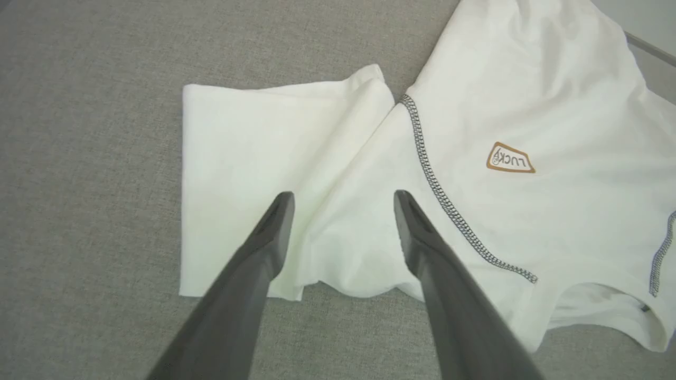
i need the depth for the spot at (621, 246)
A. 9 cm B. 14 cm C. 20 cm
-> C
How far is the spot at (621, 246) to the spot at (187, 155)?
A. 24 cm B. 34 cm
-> B
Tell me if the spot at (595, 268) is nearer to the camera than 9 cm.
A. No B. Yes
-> A
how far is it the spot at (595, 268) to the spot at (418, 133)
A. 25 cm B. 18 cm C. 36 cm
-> B
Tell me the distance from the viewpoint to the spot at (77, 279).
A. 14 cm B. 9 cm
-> A
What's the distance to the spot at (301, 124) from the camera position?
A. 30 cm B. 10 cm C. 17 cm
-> C
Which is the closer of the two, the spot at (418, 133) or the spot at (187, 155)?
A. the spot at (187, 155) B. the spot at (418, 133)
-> A
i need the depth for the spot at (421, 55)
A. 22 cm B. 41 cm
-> A
